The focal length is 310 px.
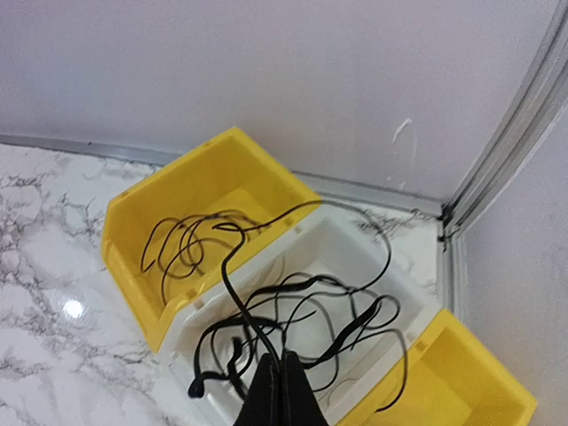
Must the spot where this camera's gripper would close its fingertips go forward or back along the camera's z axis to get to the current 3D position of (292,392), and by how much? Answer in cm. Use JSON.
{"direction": "back", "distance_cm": 2.4}

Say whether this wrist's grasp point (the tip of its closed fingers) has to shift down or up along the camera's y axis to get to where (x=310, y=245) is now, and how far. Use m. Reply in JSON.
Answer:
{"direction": "up", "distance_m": 0.025}

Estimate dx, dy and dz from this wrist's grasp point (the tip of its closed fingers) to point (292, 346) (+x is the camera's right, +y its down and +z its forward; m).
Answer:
(0.012, 0.064, 0.150)

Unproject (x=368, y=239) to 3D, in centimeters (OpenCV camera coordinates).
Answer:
(6.8, 2.1, 21.9)

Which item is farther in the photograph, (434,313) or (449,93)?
(449,93)

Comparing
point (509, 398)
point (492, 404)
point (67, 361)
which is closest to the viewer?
point (509, 398)

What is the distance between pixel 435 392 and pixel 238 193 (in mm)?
285

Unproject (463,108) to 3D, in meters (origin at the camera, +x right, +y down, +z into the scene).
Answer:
(0.177, -0.097, 0.242)

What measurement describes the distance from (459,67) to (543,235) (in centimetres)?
16.2

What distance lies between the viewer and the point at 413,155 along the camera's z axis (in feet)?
1.009

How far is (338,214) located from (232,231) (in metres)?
0.123

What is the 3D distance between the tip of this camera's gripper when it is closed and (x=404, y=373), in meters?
0.117

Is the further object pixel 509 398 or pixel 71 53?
pixel 71 53

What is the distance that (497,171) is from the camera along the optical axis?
26.0 cm

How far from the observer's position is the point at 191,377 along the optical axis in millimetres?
194

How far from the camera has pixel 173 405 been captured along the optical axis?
8.51 inches

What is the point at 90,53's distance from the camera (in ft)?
0.896

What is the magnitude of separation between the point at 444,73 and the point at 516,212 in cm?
15.2

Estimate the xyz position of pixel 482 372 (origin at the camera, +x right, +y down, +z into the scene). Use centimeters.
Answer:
(14.9, 11.7, 16.6)

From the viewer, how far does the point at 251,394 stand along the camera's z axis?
0.226ft

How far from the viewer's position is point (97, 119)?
364 millimetres

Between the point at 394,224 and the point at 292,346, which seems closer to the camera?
the point at 292,346

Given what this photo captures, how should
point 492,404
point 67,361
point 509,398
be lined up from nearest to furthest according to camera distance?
point 509,398
point 492,404
point 67,361

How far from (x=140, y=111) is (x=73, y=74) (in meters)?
0.109

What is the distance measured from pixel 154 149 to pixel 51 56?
196 millimetres

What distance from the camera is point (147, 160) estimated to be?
0.374m

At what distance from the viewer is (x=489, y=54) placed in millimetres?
190
